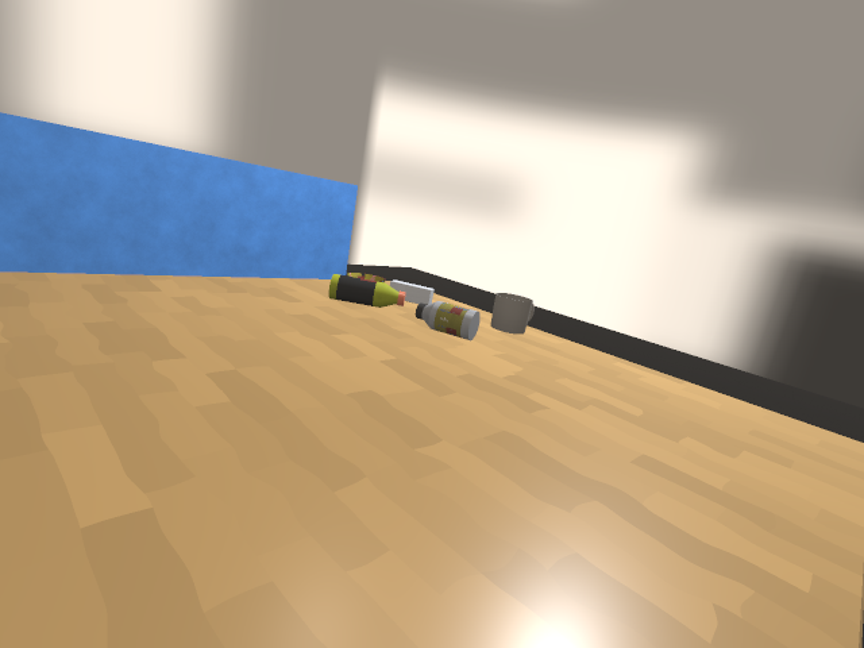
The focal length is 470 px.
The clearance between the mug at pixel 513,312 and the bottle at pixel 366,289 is 187 millimetres.
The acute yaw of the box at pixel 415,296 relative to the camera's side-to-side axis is 17°.
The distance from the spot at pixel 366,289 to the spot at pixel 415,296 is 163 millimetres.
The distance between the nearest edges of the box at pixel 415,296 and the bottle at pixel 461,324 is 173 millimetres.
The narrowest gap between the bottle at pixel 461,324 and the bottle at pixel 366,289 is 73 millimetres.
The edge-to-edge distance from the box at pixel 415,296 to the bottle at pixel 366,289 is 93 millimetres.
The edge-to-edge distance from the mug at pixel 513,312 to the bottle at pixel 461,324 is 107 millimetres.
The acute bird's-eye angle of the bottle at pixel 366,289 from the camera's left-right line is 2°.
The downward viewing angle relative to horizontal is 13°.
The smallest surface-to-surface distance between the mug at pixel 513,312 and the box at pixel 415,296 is 155 millimetres.
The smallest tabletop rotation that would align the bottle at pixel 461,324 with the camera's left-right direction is 26°.
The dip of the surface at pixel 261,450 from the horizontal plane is 0°.
